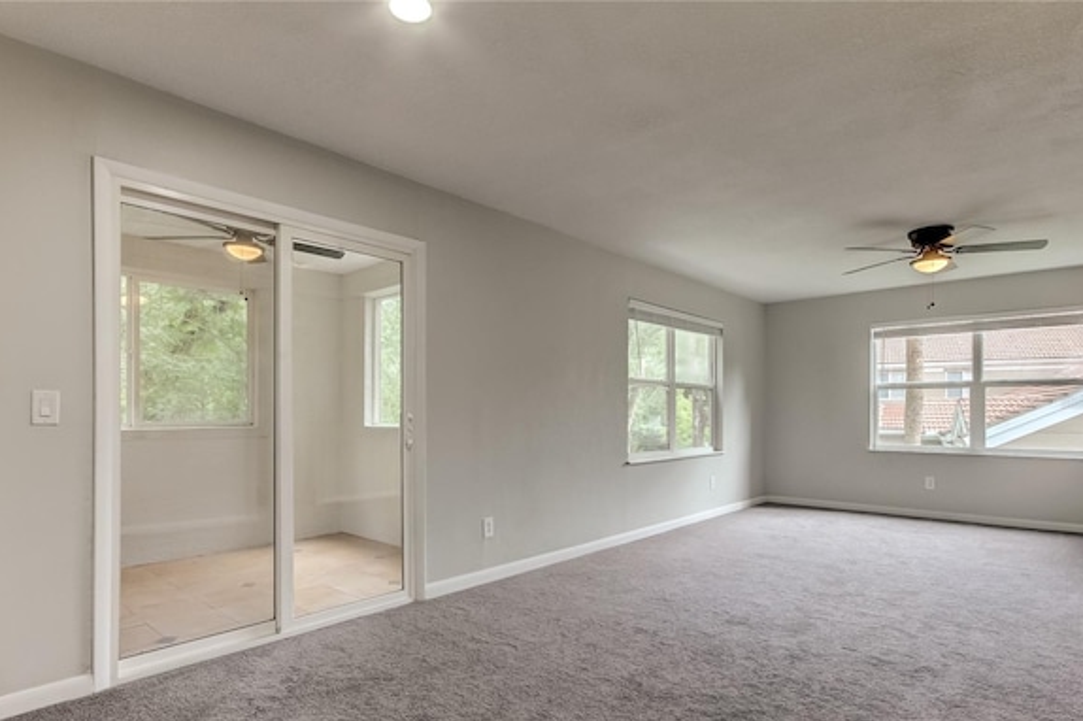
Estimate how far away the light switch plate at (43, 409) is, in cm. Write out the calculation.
Endpoints: (45, 389), (45, 425)
Actual size ≈ 13.9 cm
Apparent size = 425 − 389 = 36 px
Focal length ≈ 610 px
Depth = focal length × actual size / apparent size = 610 × 13.9 / 36 = 235.5 cm
